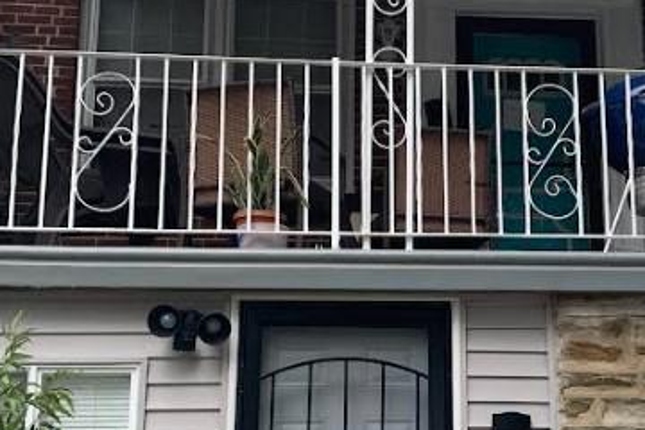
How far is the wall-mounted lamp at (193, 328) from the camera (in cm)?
387.3
